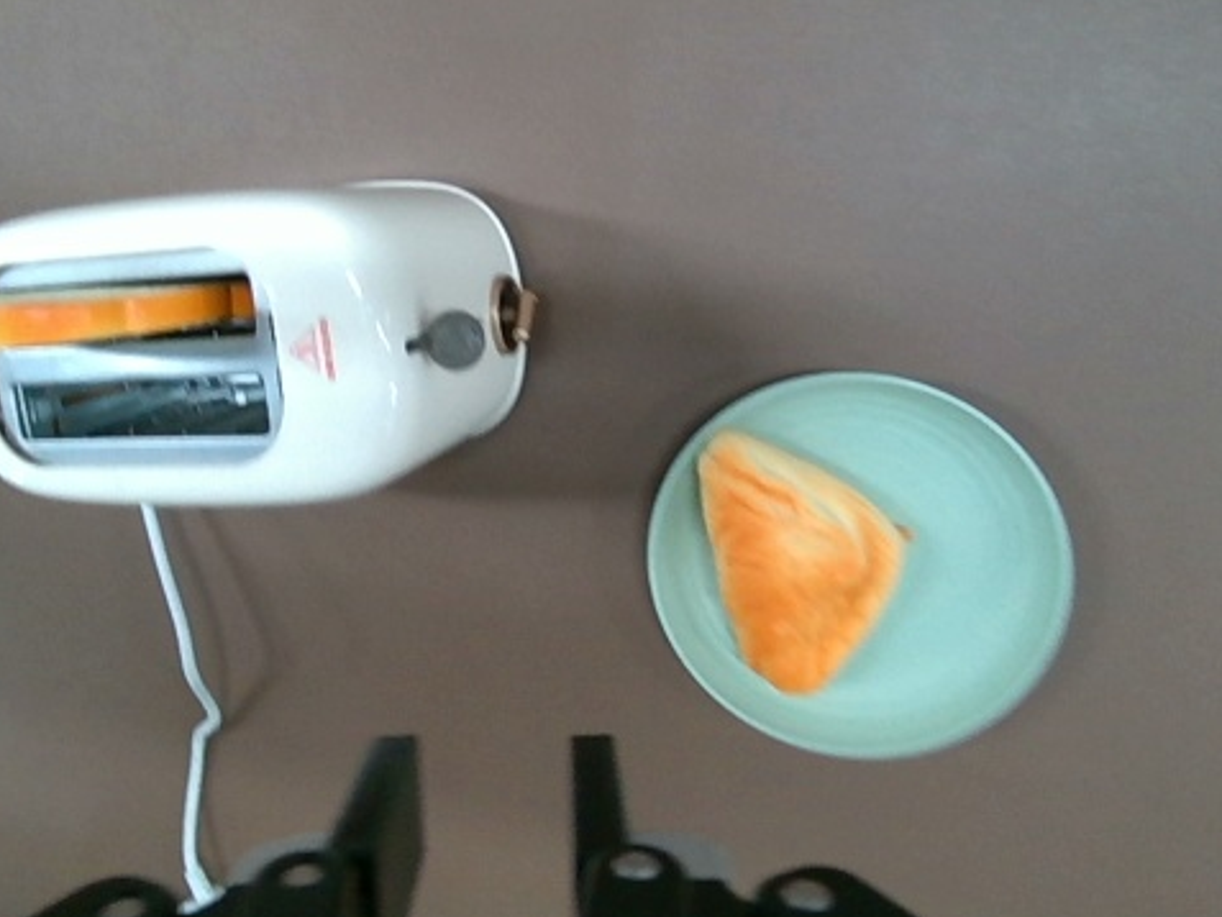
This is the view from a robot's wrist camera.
### What distance is there between the green plate located at (969, 633) and the bread slice located at (810, 557)? Roughly is fine. Write numbers in words.
Ten centimetres

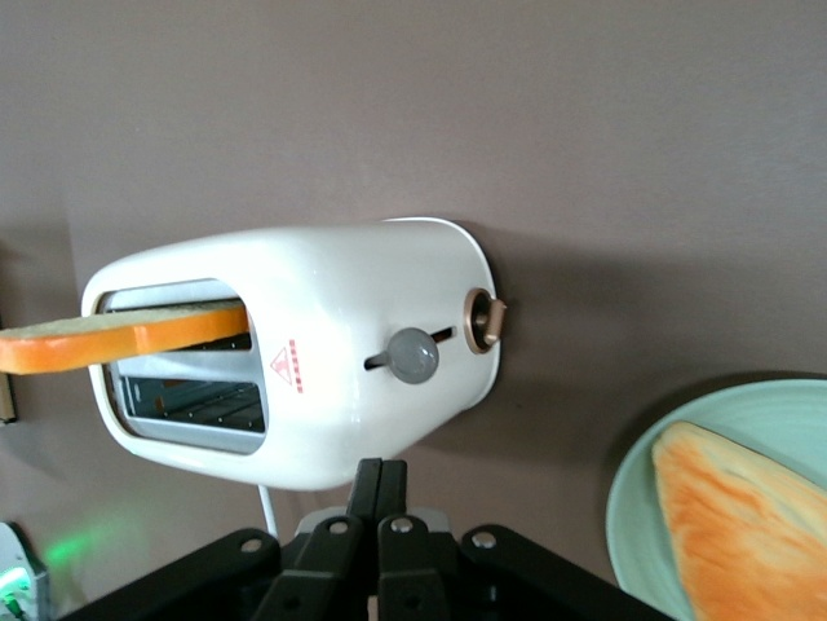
### What distance is there between the toaster located at (368, 346) and the green plate located at (777, 417)? Roughly is fine. Write numbers in words.
Twenty-one centimetres

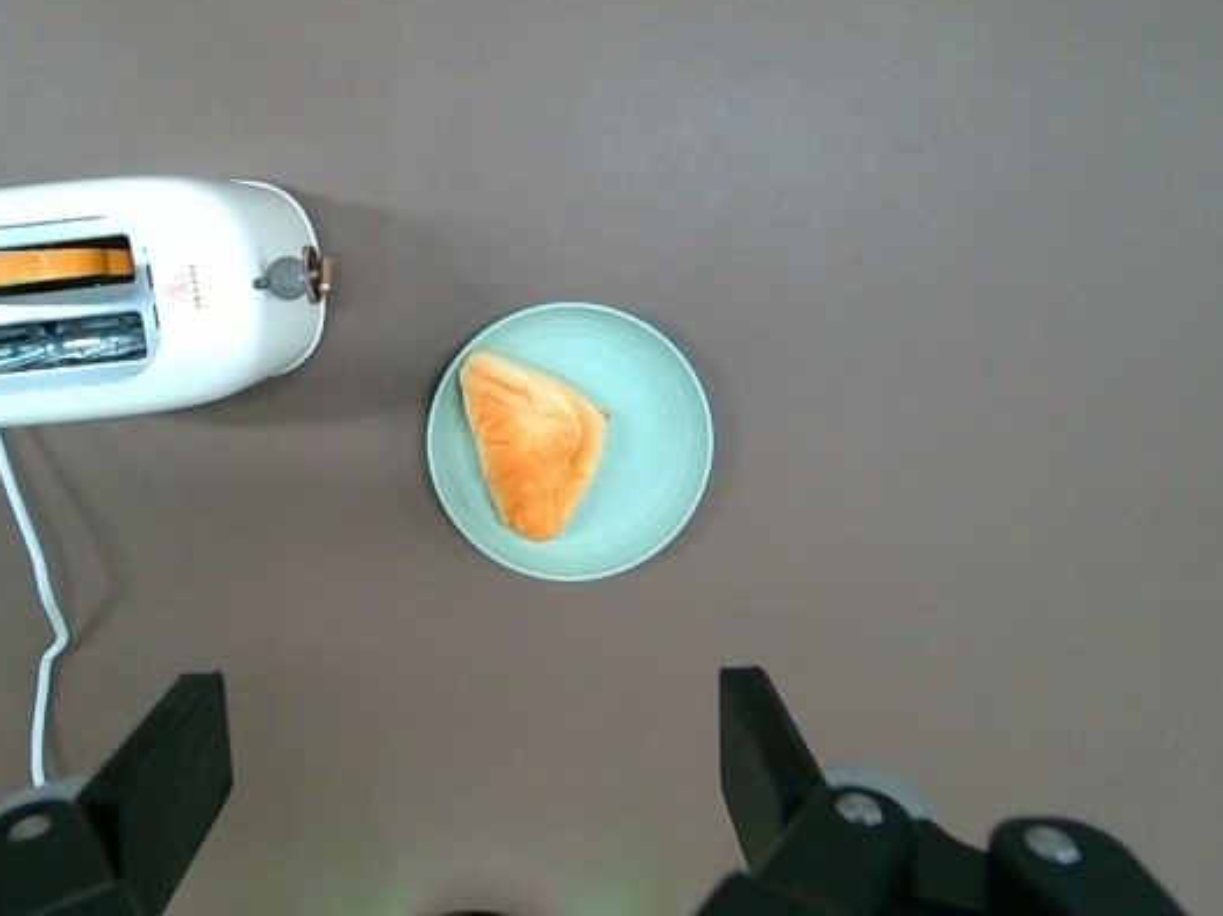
### What distance is there between the toaster located at (133, 294) and the triangular pastry located at (540, 438)? Roughly is fine. Write numbers in words.
Twenty-six centimetres

